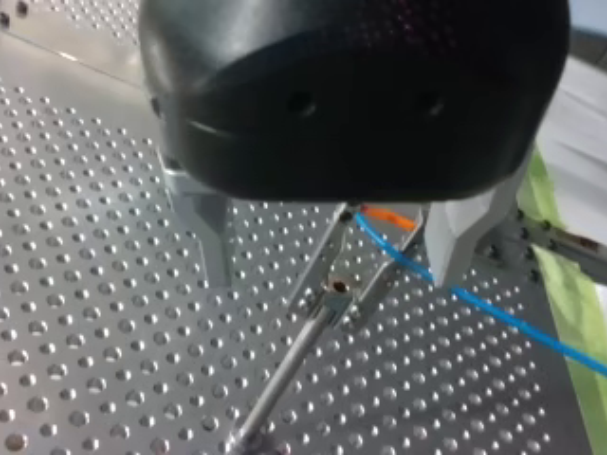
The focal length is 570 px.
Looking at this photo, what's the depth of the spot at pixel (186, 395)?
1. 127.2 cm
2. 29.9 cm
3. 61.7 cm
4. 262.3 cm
2
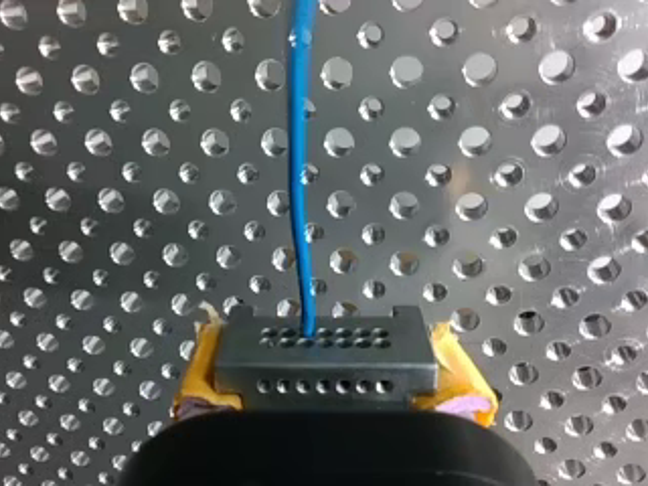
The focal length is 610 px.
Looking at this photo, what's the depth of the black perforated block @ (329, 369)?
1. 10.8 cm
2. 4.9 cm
1
